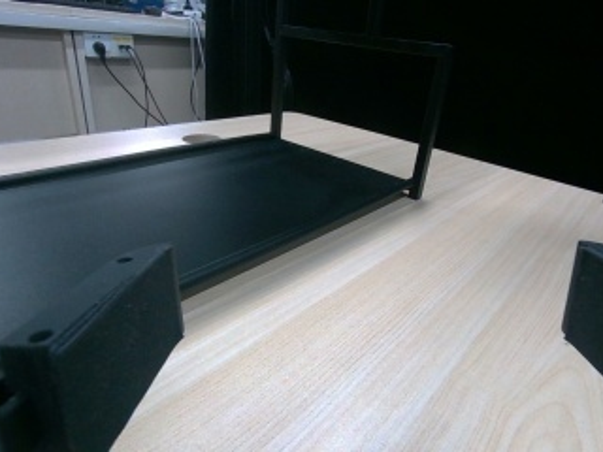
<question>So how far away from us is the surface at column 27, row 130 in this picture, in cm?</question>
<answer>It's roughly 145.9cm from the lens.</answer>
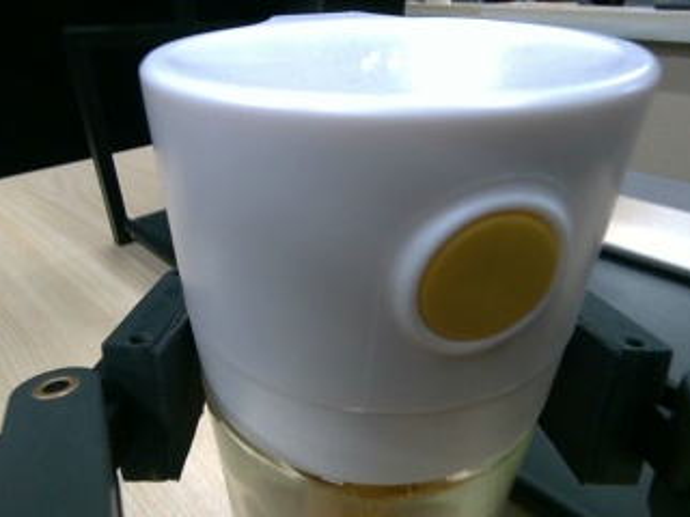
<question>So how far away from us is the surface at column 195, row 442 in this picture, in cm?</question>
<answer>It's roughly 18.1cm from the lens.</answer>
